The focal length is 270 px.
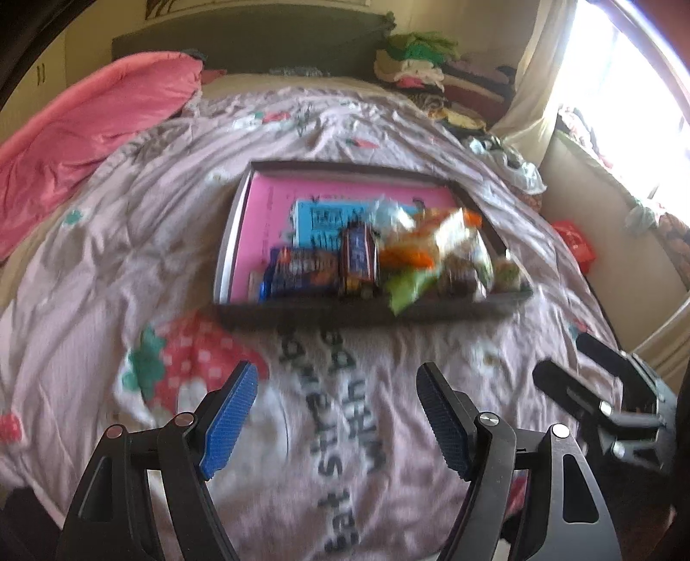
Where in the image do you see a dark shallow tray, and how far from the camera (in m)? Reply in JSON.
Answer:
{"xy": [367, 313], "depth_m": 0.200}

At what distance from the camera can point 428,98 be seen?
3.912 ft

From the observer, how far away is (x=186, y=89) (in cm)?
56.9

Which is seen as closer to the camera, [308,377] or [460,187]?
[308,377]

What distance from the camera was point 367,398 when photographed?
0.182m

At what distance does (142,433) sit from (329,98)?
2.960 ft

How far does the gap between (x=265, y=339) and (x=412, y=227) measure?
0.156 metres

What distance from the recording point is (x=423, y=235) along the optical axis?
0.200 m

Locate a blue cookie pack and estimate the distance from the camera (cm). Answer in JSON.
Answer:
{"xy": [302, 270], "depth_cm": 20.5}

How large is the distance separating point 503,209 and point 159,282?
0.499m

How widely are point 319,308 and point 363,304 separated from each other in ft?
0.103

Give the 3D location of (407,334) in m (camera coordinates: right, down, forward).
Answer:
(0.057, 0.033, 0.220)

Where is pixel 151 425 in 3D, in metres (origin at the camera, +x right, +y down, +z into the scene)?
(-0.130, 0.089, 0.133)

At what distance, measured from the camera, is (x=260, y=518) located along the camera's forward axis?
0.386 ft

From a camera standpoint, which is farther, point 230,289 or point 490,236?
point 490,236

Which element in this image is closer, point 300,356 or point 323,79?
point 300,356

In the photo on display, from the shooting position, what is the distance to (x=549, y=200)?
4.140 feet

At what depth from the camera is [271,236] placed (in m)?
0.258

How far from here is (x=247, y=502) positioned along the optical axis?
12.2 centimetres
